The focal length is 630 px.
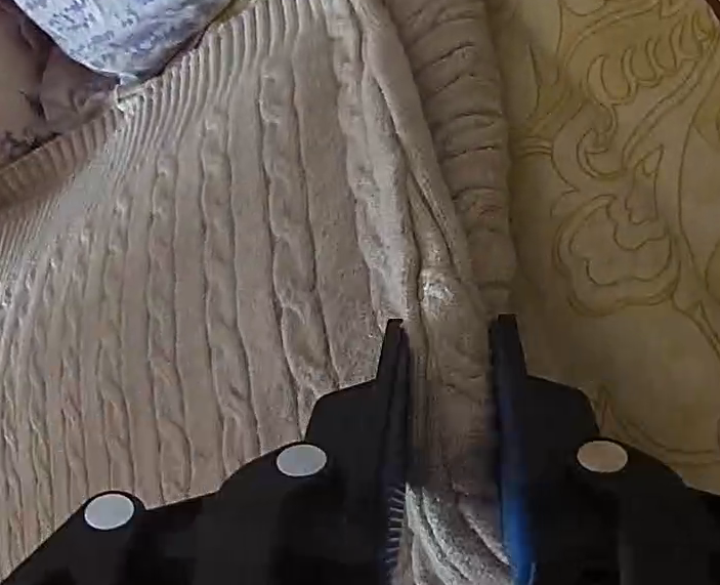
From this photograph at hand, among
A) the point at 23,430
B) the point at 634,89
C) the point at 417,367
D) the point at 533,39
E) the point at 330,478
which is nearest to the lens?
the point at 330,478

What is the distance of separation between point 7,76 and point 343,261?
0.857 feet

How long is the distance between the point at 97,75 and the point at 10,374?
0.568 ft

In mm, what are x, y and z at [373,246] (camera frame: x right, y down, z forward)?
(3, -11, 145)

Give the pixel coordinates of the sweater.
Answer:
(126,293)

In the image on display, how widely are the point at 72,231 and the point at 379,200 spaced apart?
0.176m

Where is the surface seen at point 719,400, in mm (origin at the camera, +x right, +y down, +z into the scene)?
(70, 24, 109)

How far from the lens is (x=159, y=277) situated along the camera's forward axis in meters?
0.201

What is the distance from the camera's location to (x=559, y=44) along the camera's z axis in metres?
0.151

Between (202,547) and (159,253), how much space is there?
150 mm

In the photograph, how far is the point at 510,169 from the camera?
155mm

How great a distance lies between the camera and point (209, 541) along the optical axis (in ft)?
0.233

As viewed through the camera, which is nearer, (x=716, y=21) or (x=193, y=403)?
(x=716, y=21)

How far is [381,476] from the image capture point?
0.084 meters

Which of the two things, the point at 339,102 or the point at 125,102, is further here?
the point at 125,102

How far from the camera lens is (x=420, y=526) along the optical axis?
4.20 inches

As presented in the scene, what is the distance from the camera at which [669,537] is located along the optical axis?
6.4cm

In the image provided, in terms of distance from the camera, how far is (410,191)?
5.31 inches
